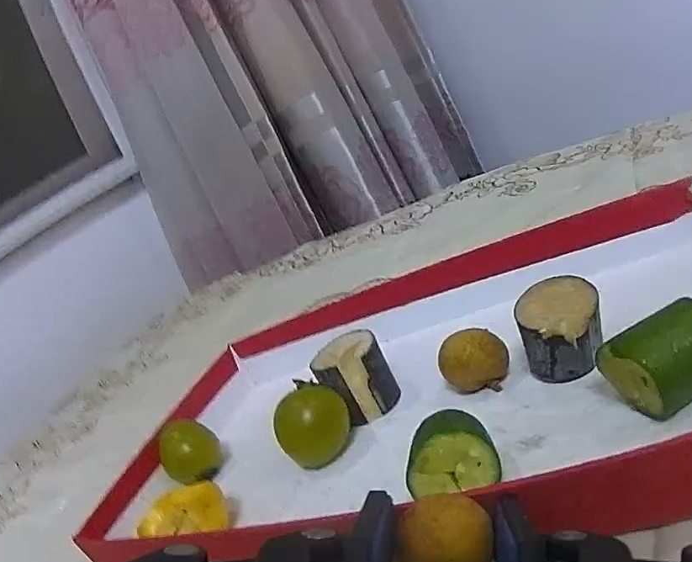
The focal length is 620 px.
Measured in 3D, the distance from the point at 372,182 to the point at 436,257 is 61.1 centimeters.
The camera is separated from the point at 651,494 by 14.4 centimeters.
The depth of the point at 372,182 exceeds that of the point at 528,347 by 82.8 centimeters.
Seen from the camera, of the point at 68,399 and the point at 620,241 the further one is the point at 68,399.
